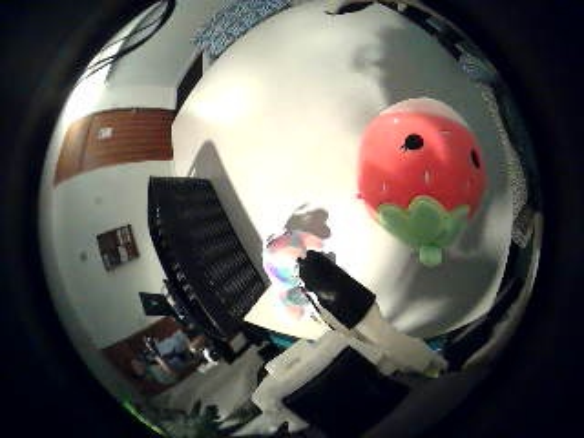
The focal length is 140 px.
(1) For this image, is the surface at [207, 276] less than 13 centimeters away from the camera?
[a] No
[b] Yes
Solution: a
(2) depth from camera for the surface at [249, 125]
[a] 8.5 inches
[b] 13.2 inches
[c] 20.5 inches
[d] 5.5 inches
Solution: a
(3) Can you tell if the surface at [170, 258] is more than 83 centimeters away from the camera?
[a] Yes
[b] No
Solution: b
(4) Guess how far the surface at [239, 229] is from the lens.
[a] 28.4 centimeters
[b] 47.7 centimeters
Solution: a
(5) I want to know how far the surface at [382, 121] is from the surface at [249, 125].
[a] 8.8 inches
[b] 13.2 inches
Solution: a
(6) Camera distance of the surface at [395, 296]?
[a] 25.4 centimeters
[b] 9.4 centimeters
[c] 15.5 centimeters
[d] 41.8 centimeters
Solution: c
